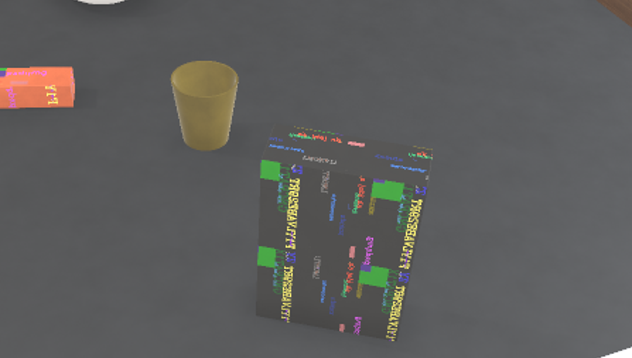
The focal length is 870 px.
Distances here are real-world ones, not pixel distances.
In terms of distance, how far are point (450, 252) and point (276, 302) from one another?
0.822 ft

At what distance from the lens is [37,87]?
1244 millimetres

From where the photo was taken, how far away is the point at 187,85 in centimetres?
121.6

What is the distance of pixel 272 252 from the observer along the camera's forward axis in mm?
918

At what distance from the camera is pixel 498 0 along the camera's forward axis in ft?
5.324

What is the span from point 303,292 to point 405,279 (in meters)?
0.116

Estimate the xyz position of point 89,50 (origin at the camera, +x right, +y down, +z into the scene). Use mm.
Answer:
(-358, -203, 1395)

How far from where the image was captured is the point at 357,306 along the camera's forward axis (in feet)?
3.101

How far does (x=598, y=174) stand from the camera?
4.052 ft

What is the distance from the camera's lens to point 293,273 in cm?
93.2

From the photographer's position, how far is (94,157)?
46.70 inches

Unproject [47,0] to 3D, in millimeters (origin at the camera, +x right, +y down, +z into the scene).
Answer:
(-458, -303, 1506)

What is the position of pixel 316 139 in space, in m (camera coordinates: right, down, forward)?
(0.000, -0.039, 0.873)

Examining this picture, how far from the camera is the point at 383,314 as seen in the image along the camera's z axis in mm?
946
